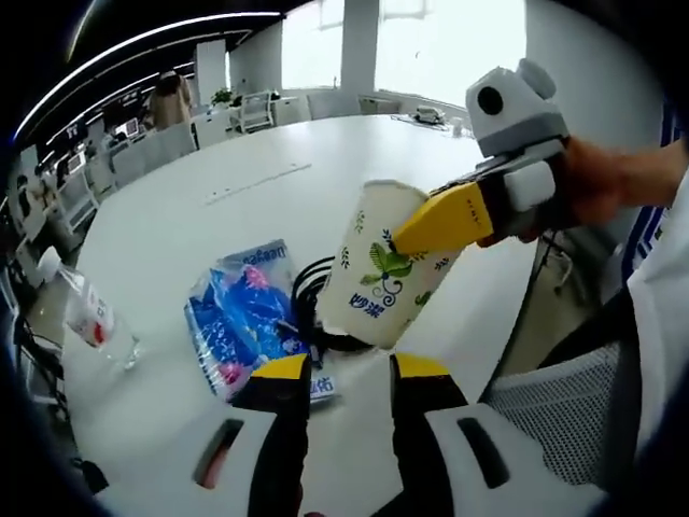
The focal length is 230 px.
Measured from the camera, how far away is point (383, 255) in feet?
0.357

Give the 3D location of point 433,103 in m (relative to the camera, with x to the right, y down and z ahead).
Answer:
(0.909, -1.692, 1.991)

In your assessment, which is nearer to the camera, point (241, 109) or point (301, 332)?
point (301, 332)

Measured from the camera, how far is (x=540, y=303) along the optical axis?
1.295 metres

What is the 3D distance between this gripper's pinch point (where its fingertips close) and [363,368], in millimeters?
102

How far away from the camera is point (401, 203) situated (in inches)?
4.28

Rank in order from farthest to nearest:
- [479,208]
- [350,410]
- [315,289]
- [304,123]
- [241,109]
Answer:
[241,109] > [304,123] > [315,289] > [350,410] > [479,208]

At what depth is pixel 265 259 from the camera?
28.1cm

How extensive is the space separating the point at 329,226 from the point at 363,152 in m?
0.417

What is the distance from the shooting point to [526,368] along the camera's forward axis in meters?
0.943

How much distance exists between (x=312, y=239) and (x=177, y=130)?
0.990 m

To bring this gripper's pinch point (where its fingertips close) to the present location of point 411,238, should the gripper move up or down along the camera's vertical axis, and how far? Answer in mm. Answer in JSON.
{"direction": "up", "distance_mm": 59}

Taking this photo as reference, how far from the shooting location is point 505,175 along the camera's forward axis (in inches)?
3.53

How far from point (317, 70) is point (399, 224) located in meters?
4.071

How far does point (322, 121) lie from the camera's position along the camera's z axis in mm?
1090

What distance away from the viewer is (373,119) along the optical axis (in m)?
1.222

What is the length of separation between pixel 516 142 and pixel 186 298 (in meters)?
0.391

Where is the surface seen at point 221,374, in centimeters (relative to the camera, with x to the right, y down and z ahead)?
(-12.1, 11.0, 16.6)

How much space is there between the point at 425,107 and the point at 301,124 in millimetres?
970

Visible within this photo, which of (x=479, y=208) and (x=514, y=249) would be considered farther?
(x=514, y=249)

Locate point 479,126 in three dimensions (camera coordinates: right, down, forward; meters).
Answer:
(0.102, -0.103, 0.138)

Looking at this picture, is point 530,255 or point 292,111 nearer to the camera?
point 530,255

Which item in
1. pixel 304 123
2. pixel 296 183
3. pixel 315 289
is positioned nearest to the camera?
pixel 315 289

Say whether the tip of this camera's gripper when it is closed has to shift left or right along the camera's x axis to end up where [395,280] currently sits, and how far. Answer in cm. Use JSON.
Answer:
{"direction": "right", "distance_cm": 2.4}

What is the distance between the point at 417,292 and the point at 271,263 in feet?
0.712

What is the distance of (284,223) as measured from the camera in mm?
372

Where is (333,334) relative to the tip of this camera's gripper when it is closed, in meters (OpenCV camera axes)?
(-0.017, 0.032, 0.107)
